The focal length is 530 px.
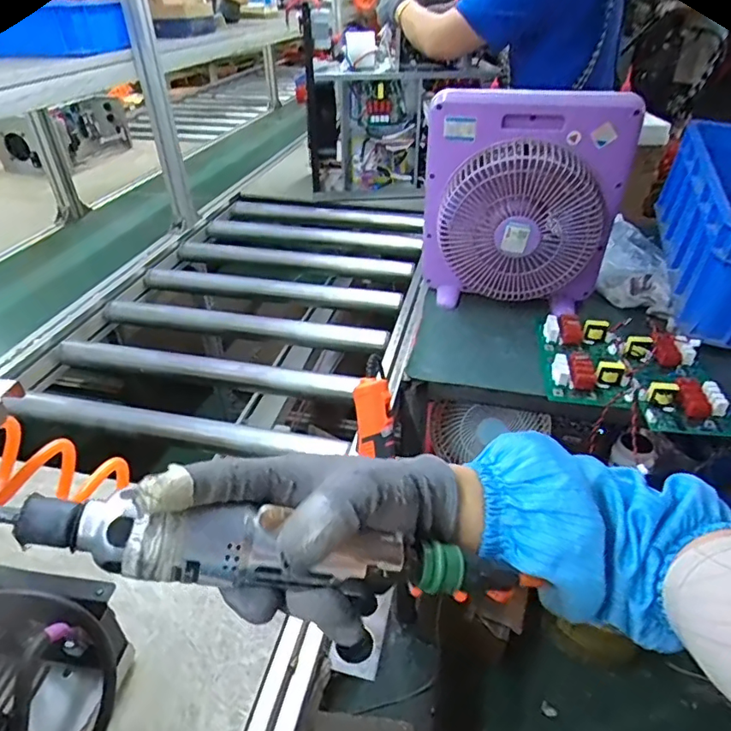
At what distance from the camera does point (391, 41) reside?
121.2 cm

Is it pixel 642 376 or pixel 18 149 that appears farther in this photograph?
pixel 18 149

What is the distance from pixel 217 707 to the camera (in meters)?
0.480

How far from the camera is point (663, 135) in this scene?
1.433 meters

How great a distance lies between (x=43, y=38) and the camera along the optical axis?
1.318 metres

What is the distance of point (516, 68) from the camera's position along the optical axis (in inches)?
42.73

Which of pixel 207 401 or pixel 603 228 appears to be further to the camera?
pixel 207 401

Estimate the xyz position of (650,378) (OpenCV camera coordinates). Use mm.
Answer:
(431, 20, 801)

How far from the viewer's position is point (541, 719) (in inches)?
42.44

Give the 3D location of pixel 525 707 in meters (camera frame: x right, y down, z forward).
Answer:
(0.331, 0.705, 1.090)

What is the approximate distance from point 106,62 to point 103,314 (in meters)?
0.487

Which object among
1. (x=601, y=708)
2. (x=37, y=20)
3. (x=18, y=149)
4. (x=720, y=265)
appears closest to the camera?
(x=720, y=265)

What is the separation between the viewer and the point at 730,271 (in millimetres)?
770

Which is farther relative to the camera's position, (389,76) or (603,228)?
(389,76)

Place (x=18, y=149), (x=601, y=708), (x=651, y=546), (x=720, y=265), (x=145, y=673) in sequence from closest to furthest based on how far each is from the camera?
1. (x=651, y=546)
2. (x=145, y=673)
3. (x=720, y=265)
4. (x=601, y=708)
5. (x=18, y=149)

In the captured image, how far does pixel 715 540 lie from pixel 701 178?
0.801 metres

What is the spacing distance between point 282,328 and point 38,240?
2.476ft

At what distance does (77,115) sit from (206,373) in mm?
1338

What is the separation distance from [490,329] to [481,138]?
0.300m

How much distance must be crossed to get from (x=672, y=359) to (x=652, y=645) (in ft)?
1.888

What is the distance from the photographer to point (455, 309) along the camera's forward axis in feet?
3.125

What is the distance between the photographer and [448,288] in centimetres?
95.7

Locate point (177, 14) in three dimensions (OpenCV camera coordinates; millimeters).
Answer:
(-439, -821, 1237)
